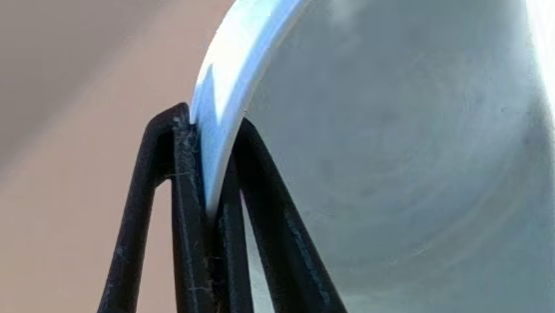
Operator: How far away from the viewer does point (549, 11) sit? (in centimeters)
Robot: roughly 19.6 centimeters
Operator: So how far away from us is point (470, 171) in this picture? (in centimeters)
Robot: roughly 21.5 centimeters
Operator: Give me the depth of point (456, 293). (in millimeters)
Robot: roughly 213 millimeters
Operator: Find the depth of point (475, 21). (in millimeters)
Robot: roughly 195 millimeters
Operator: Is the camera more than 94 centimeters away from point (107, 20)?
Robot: no
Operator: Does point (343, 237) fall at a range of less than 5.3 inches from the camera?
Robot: no
